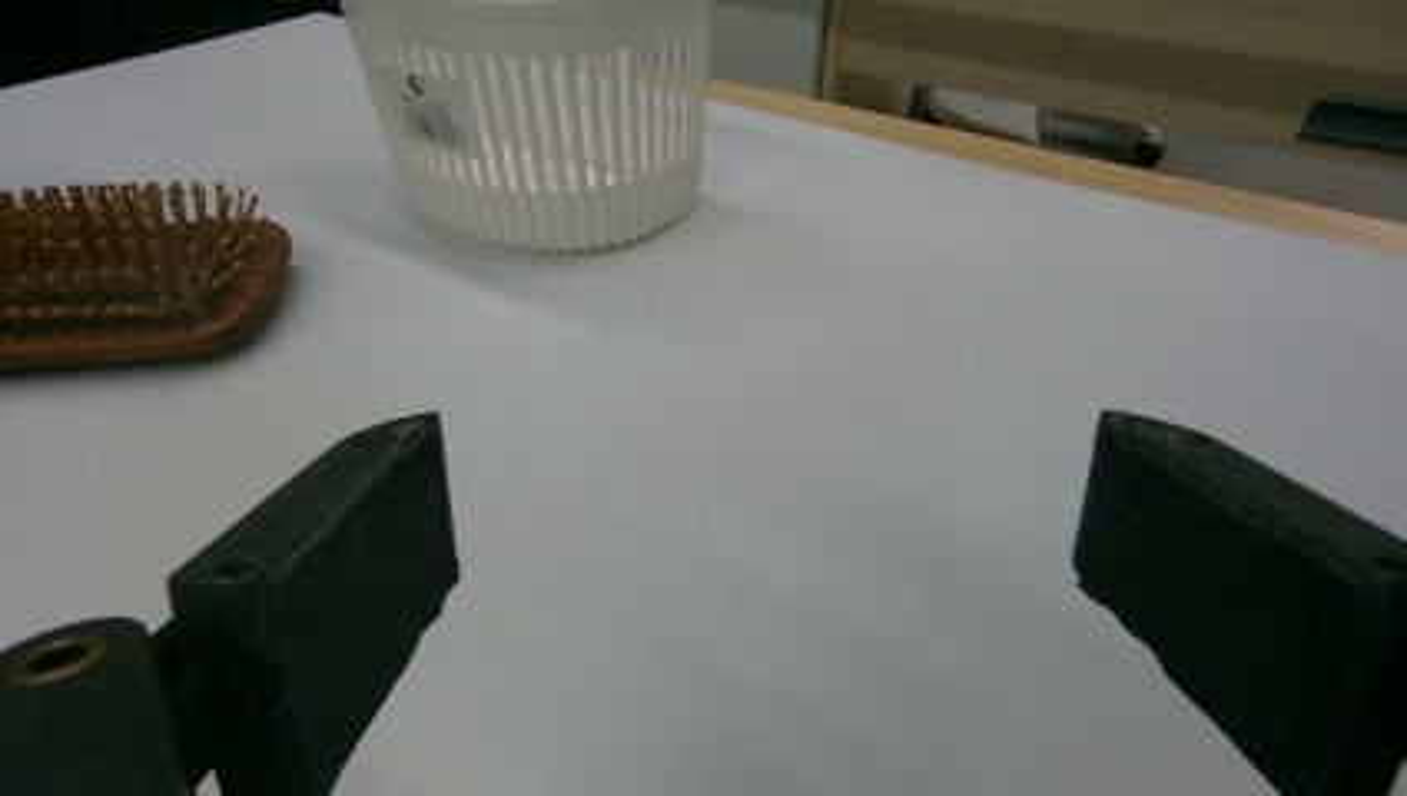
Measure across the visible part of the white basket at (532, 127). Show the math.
Actual size ≈ 13.4 cm
Edge pixels: (383, 126), (701, 126)
Size in pixels = 701 − 383 = 318 px
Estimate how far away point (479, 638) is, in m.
0.175
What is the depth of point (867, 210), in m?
0.345
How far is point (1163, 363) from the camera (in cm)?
25.5
